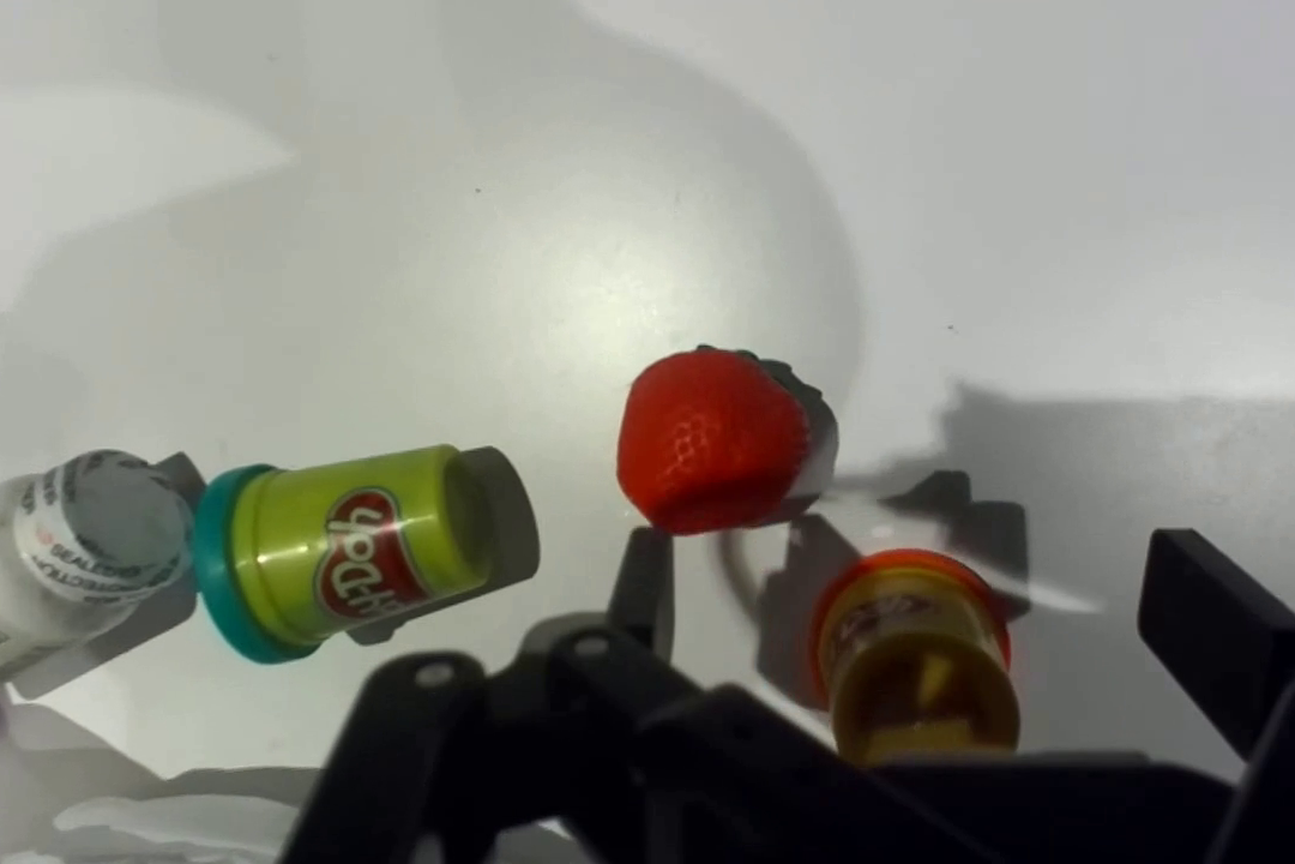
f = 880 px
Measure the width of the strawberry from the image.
~4.4 centimeters
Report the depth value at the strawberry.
~19.2 centimeters
